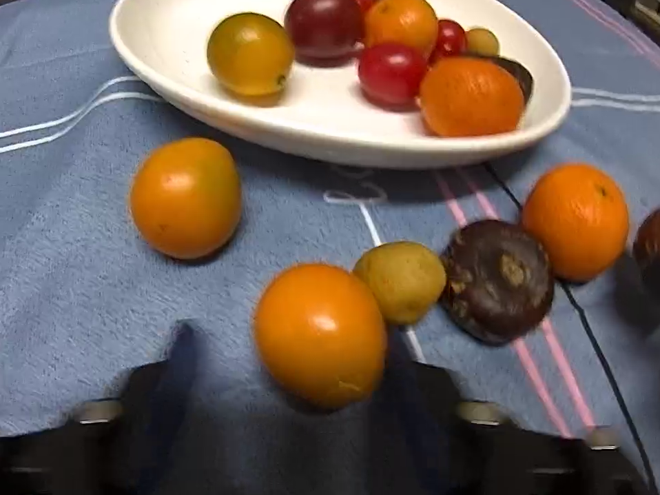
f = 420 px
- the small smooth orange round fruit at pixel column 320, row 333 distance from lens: 4 in
